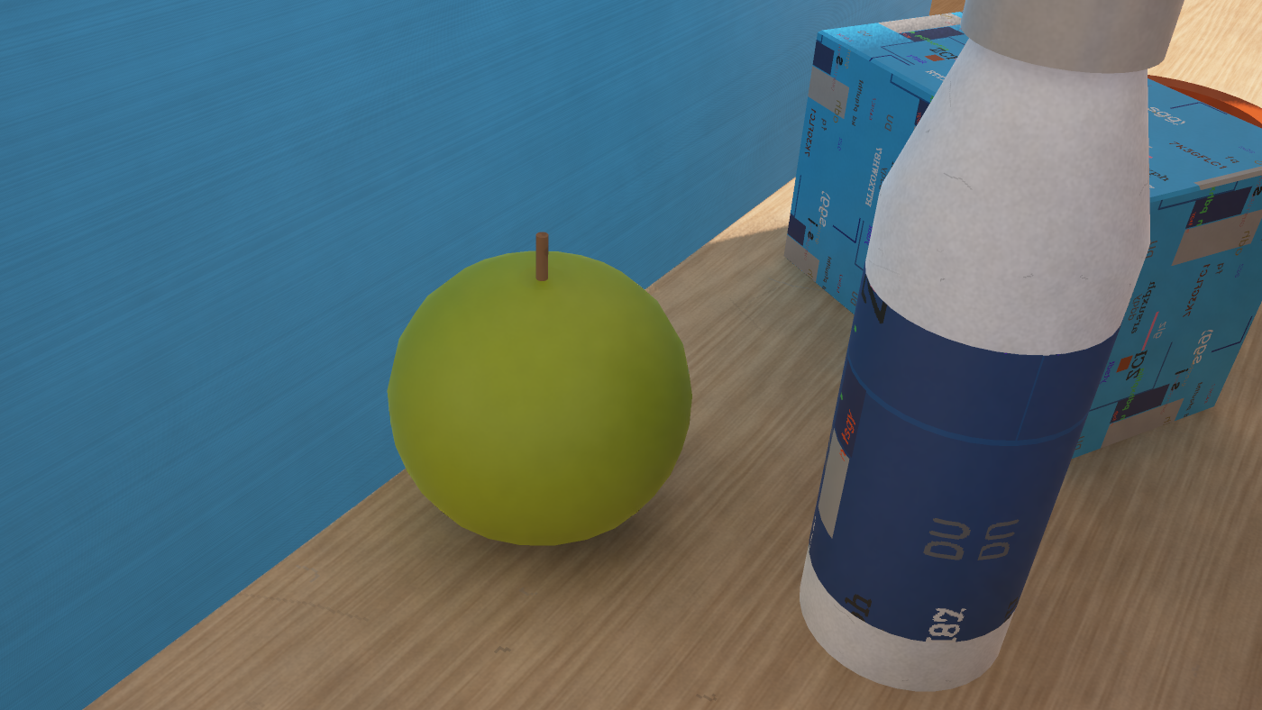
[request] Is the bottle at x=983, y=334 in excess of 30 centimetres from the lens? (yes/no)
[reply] no
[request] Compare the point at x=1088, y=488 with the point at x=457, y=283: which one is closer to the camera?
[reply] point at x=457, y=283
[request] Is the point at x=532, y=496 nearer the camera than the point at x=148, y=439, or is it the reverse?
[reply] point at x=532, y=496
